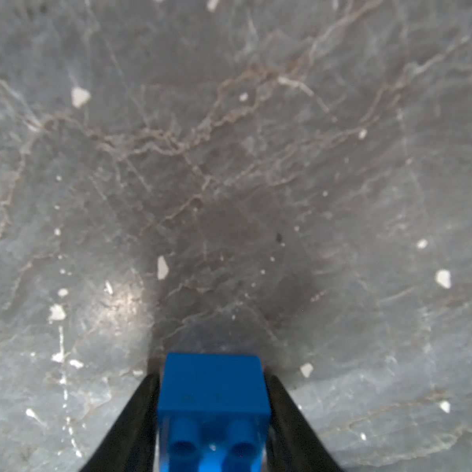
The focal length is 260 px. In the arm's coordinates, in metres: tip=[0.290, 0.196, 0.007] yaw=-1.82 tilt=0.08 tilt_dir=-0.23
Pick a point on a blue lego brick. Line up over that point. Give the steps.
Blue lego brick: at (214, 405)
Going straight down, the gripper lands at: (216, 387)
Offset right in the picture ≈ -0.001 m
Offset up in the picture ≈ 0.015 m, ignoring height (the point only appears below the landing spot because of the viewpoint)
Picture right, in the arm's axes = (cos(yaw), sin(yaw)) = (cos(-1.82), sin(-1.82)) = (-0.247, -0.969)
Picture up, in the arm's axes = (-sin(yaw), cos(yaw)) = (0.969, -0.247)
Move = offset right × picture right + offset up × picture up = -0.001 × (-0.247, -0.969) + 0.015 × (0.969, -0.247) = (0.015, -0.003) m
Goal = tip + move = (0.290, 0.196) + (0.015, -0.003) = (0.305, 0.193) m
Distance to move = √(0.015² + (-0.003)²) = 0.015 m
Lined up to begin with (within 0.02 m)? 0.015 < 0.02, so yes
